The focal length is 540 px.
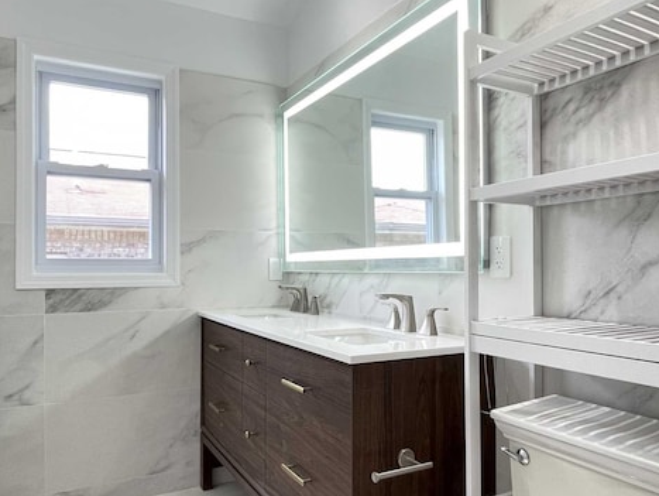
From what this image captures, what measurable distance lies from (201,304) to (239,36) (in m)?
1.40

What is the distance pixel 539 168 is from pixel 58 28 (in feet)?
7.24

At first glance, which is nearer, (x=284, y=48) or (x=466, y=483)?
(x=466, y=483)

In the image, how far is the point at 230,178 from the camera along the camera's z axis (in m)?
2.84

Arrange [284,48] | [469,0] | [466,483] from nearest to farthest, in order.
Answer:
1. [466,483]
2. [469,0]
3. [284,48]

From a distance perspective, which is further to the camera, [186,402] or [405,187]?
[186,402]

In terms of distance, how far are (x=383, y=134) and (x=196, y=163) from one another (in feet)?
3.50

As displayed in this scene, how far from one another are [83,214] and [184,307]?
0.64m

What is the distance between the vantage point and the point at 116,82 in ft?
8.90

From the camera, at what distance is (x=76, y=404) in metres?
2.48

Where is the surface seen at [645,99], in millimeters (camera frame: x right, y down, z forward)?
(712, -333, 1205)

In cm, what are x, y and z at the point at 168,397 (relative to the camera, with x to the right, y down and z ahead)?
(-78, 73, 266)

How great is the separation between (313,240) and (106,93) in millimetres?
1247

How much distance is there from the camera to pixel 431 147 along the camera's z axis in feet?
6.13

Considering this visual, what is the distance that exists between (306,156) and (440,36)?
41.0 inches

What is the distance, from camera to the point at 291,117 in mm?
2871

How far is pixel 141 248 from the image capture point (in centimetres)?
273

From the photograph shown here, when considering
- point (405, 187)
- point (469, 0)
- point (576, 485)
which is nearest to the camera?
point (576, 485)

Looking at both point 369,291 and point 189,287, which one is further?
point 189,287

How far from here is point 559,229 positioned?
1.41 m

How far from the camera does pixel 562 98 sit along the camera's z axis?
1.41 metres

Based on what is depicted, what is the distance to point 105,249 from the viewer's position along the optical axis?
8.72 ft

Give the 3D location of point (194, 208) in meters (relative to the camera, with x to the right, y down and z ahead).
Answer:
(-0.67, -0.20, 2.74)
